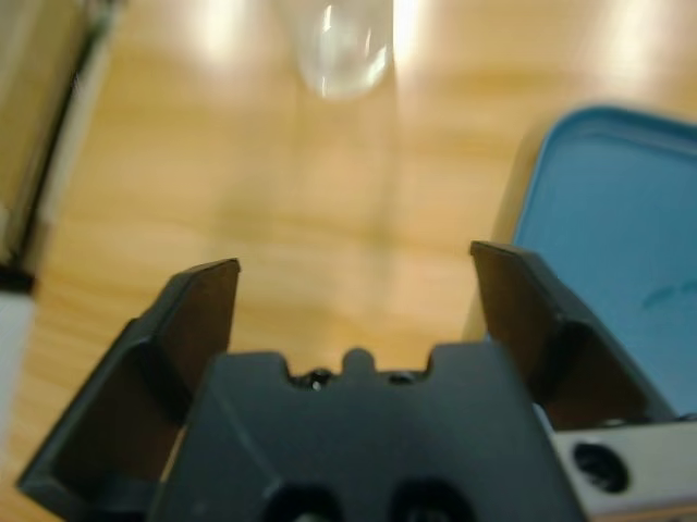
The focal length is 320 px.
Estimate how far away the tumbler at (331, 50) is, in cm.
23.1
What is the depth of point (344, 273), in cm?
20.5
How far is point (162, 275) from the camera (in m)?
0.227
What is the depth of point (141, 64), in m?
0.251
